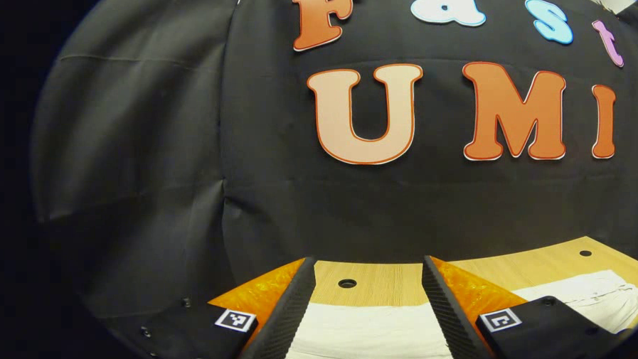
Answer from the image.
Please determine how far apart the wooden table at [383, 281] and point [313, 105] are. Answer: I get 62.2 cm.
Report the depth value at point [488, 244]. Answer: Depth: 54.1 cm.
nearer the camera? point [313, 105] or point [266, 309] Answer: The nearer one is point [266, 309].
